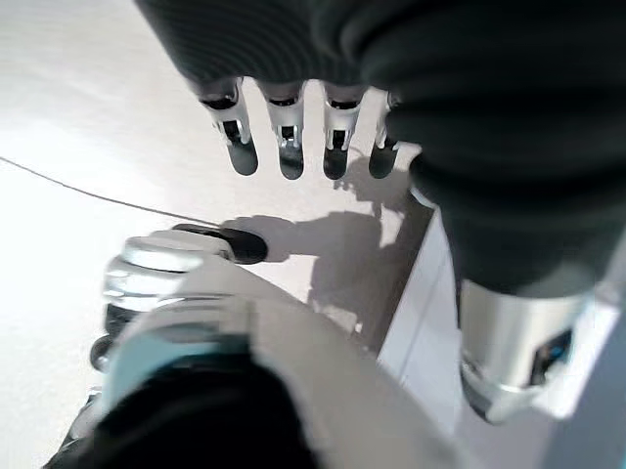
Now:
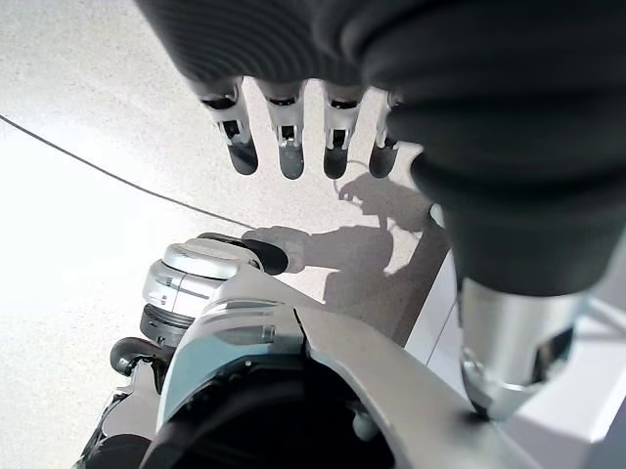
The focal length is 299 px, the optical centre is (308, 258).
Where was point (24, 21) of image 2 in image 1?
out of view
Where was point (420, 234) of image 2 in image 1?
[403, 214]
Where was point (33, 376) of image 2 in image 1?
[12, 381]
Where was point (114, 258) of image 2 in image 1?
[86, 255]
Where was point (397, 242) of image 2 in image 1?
[386, 226]
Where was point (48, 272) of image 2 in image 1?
[16, 273]
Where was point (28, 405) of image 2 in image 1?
[10, 411]
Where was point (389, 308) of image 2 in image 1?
[376, 291]
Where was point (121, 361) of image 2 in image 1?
[101, 359]
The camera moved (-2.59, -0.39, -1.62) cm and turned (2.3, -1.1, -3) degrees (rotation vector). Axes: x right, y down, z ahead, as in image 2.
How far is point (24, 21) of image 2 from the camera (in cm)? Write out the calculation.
Same point in image 1: out of view, so can't triangulate
Estimated depth ≈ 50.0 cm
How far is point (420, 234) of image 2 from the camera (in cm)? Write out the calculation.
Same point in image 1: (403, 214)
Lens distortion: small
Without the rotation = (403, 214) rotated by (-2.3, 1.1, 3) degrees = (411, 231)
Disparity in x = 411 - 420 = -9 px, too small to triangulate
Estimated depth ≈ 74.9 cm
